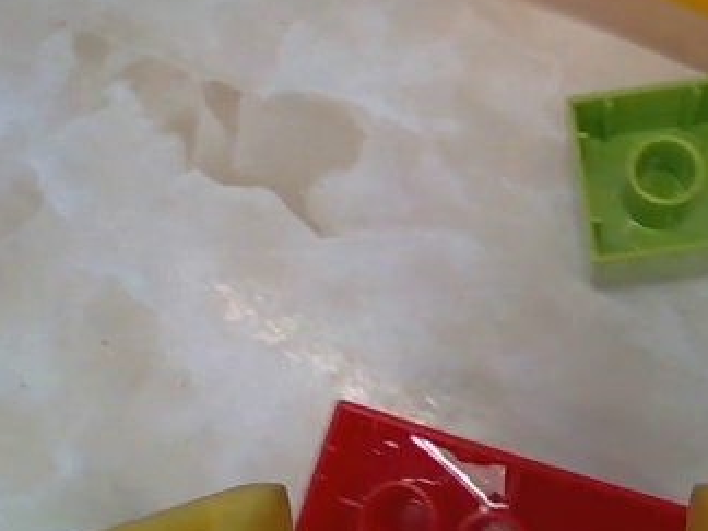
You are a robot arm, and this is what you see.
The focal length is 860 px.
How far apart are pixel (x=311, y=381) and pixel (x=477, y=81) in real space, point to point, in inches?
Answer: Close to 2.8 in.
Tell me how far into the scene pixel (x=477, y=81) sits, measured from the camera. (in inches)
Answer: 7.2 in.
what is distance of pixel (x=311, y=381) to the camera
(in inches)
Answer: It's about 6.9 in away.
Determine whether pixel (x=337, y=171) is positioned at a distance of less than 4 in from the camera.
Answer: No
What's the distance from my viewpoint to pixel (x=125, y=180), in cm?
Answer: It's roughly 19.6 cm from the lens.
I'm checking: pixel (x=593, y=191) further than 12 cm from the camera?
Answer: Yes
